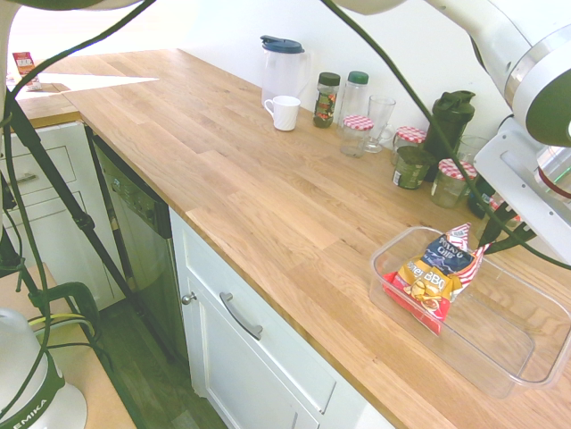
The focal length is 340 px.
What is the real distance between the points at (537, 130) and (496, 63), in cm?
8.7
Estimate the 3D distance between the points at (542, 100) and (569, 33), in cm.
5.6
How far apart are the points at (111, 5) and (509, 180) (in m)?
0.469
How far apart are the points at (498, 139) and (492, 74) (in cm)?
12.4
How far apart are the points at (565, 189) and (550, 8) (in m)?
0.178
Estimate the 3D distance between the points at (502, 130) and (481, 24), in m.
0.157
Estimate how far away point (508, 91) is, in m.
0.322
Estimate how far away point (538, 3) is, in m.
0.314
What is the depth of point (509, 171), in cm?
44.3
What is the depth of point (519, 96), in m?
0.303
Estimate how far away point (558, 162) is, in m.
0.364
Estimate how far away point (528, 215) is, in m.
0.431
